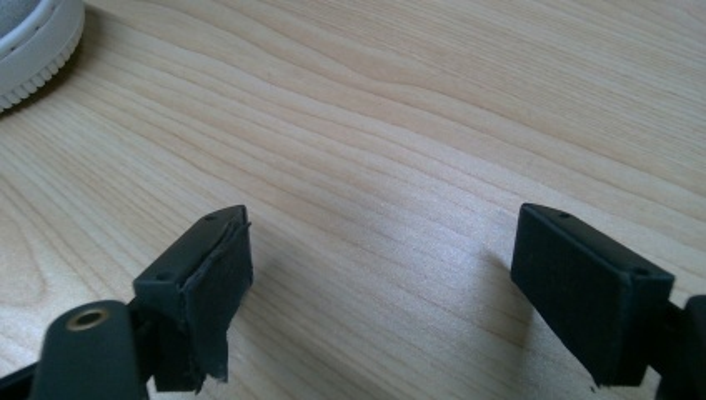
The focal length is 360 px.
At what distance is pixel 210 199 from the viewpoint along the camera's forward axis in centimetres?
11.6

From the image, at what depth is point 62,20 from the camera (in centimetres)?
13.2

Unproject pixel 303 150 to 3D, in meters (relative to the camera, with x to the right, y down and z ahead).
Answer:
(-0.017, -0.017, 0.126)

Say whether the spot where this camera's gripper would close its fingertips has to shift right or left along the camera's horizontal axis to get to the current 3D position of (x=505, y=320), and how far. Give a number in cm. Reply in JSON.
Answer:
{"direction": "right", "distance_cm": 3.3}

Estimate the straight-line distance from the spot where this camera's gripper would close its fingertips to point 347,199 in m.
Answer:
0.013

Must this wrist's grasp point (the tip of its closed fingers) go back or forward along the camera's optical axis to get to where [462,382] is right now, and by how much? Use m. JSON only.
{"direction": "back", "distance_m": 0.022}

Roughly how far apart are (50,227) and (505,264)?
13.8 cm

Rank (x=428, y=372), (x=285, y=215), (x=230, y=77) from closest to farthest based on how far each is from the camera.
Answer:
(x=428, y=372) → (x=285, y=215) → (x=230, y=77)

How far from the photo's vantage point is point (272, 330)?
96 mm

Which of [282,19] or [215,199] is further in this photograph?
[282,19]

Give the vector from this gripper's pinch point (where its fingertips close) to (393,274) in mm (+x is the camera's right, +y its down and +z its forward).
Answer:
(3, 15, -8)

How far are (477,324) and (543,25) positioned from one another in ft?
0.456

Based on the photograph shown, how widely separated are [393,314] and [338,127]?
6.8 cm

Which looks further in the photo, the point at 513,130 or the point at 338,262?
the point at 513,130

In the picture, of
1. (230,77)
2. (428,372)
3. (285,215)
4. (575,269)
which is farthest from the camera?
(230,77)

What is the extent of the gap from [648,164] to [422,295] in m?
0.095

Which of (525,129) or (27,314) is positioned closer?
(27,314)

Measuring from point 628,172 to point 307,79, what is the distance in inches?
4.74

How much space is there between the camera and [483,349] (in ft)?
0.308

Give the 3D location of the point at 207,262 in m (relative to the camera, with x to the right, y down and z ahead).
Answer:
(-0.026, 0.011, 0.065)

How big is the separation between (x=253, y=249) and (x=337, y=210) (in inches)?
1.09

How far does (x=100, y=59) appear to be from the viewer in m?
0.148

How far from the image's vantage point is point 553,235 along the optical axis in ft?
0.244

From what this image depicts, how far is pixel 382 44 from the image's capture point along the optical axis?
0.506 feet

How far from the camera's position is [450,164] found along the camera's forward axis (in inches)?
4.85

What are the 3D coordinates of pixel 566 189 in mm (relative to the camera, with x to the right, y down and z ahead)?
(71, -3, 119)

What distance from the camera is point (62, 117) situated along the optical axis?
0.133 m
